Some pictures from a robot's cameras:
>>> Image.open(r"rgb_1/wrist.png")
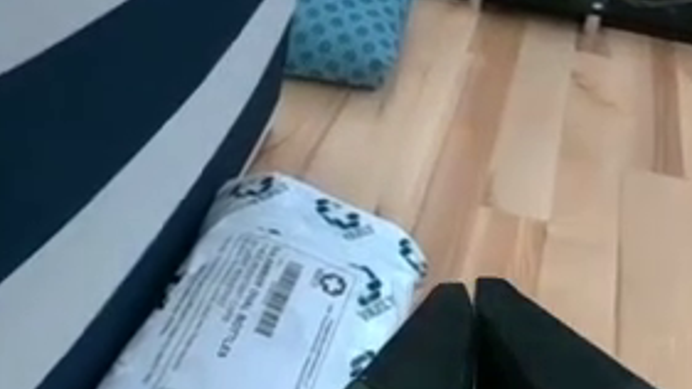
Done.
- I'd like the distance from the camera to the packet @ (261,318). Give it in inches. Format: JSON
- {"result_in": 14.0}
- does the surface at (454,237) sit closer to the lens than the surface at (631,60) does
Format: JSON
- {"result": true}
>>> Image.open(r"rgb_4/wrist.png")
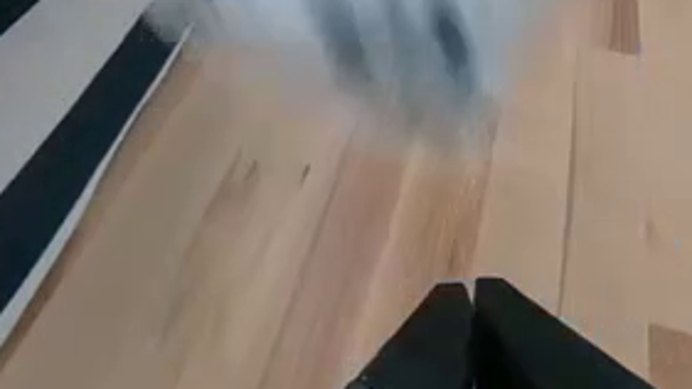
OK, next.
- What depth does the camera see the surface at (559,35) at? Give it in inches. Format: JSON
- {"result_in": 21.2}
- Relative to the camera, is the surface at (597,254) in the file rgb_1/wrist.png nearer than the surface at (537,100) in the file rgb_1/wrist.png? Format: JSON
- {"result": true}
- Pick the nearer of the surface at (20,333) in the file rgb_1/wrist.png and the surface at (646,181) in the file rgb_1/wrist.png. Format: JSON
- {"result": "surface at (20,333) in the file rgb_1/wrist.png"}
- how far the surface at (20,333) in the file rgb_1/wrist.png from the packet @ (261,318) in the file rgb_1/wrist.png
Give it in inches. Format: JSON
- {"result_in": 4.9}
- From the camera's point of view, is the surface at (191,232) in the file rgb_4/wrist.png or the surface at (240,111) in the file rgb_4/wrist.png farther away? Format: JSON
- {"result": "surface at (240,111) in the file rgb_4/wrist.png"}
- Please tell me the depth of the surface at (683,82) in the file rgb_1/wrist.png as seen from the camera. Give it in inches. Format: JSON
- {"result_in": 25.5}
